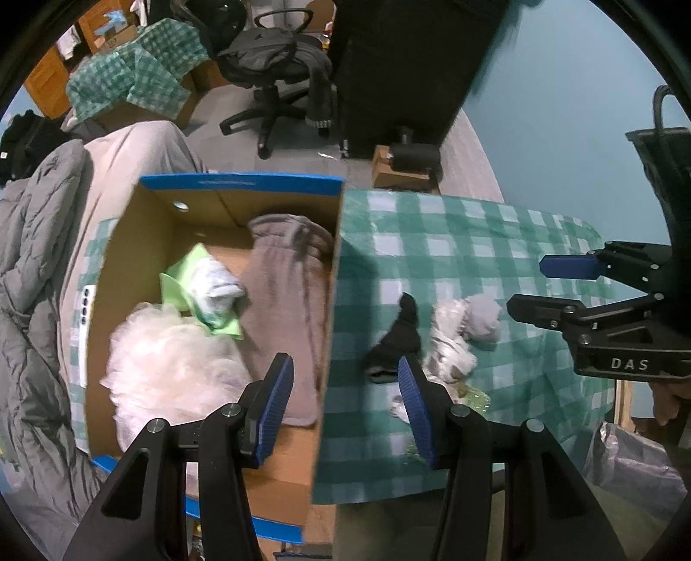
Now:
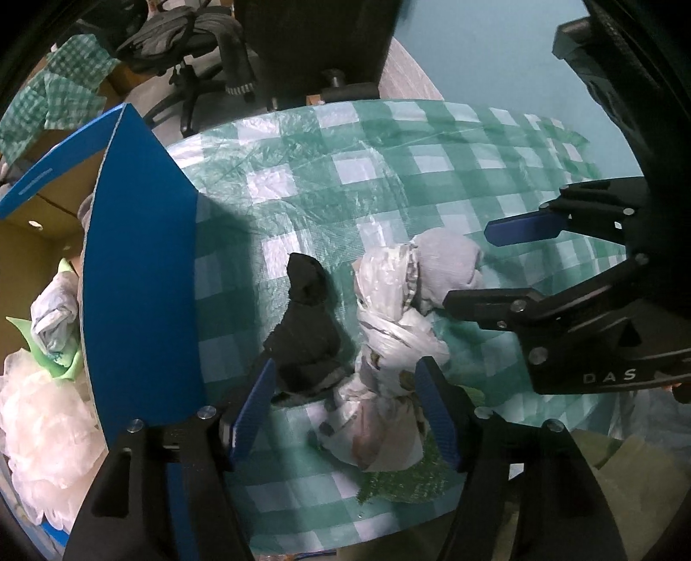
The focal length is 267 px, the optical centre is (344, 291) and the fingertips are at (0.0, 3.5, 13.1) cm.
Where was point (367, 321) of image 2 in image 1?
[438, 337]
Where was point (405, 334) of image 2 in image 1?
[457, 347]
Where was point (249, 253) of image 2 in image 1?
[371, 285]
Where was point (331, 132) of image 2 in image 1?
[427, 217]
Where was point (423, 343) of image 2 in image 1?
[465, 354]
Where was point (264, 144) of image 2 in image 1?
[385, 215]
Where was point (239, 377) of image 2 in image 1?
[351, 360]
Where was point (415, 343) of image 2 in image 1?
[461, 352]
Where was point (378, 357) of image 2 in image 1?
[441, 357]
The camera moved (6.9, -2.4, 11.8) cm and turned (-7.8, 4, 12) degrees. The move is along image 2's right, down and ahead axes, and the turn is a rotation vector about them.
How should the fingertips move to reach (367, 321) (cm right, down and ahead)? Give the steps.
Same point in image 1: (438, 337)
Lens distortion: too large to triangulate
Estimated depth: about 14.3 cm
Right of the camera = (x - centre x) * depth / focal length = (367 - 344) * 14.3 / 267 = 1.2 cm
Down from the camera = (y - centre y) * depth / focal length = (321 - 291) * 14.3 / 267 = 1.6 cm
Offset = (right, down, depth) - fingertips = (1.2, 1.6, 14.3) - (0.0, 3.5, 13.1) = (1.2, -1.9, 1.2) cm
Between the fingers? no
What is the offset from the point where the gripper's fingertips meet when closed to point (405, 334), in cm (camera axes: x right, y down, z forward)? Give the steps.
Same point in image 1: (457, 347)
Lens distortion: too large to triangulate
Estimated depth: about 13.5 cm
Right of the camera: about 3.2 cm
Down from the camera: about 2.3 cm
Offset = (right, down, depth) - fingertips = (3.2, 2.3, 13.5) - (0.0, 3.5, 13.1) = (3.2, -1.2, 0.4) cm
Between the fingers? maybe
